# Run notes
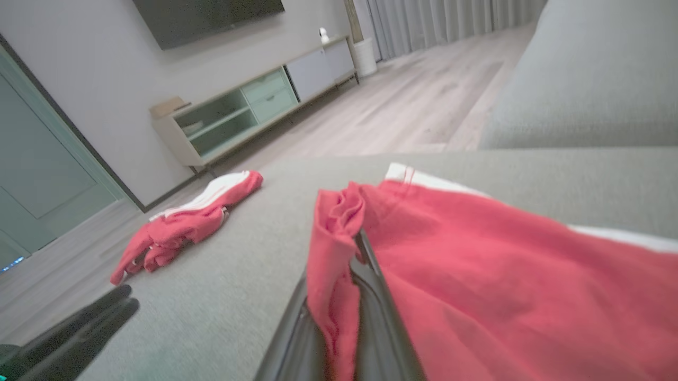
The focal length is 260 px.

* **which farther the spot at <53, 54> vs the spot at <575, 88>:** the spot at <53, 54>
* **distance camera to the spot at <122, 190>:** 1.76 m
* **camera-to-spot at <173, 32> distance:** 1.76 m
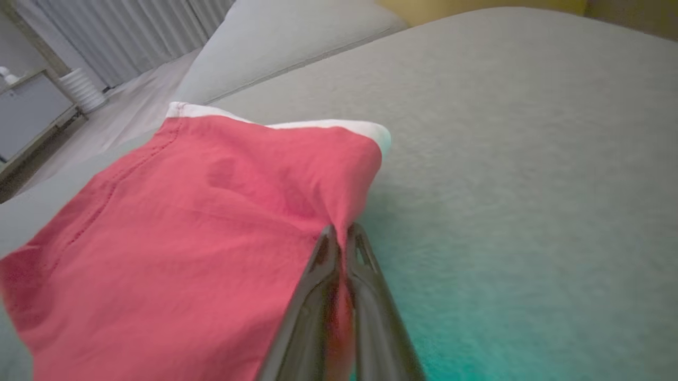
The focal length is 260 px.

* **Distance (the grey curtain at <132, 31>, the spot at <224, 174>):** 4.02 m
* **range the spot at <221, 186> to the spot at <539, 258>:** 0.15 m
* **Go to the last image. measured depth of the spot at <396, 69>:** 0.25 m
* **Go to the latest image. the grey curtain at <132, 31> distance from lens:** 2.79 m
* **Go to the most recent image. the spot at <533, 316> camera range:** 0.10 m
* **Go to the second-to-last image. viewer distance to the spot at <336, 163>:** 0.42 m
